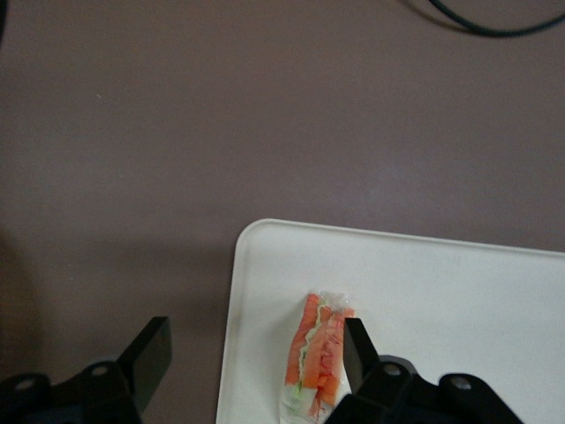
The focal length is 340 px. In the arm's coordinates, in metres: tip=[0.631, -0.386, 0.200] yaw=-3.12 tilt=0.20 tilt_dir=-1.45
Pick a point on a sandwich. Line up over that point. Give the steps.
Sandwich: pixel (316, 357)
Going straight down, the gripper lands at: (276, 273)
Gap right in the image ≈ 0.035 m
Gap up in the image ≈ -0.060 m
Image right, in the arm's axes = (cos(yaw), sin(yaw)) = (cos(-3.12), sin(-3.12)) = (-1.000, -0.022)
Image up, in the arm's axes = (-sin(yaw), cos(yaw)) = (0.022, -1.000)
Move = gap right · image right + gap up · image up = 0.035 · (-1.000, -0.022) + (-0.060) · (0.022, -1.000) = (-0.036, 0.059) m
Target = tip + move = (0.631, -0.386) + (-0.036, 0.059) = (0.595, -0.327) m
Distance to move = √((-0.036)² + 0.059²) = 0.069 m
Lined up before the move (within 0.02 m)? 0.069 ≥ 0.02, so no
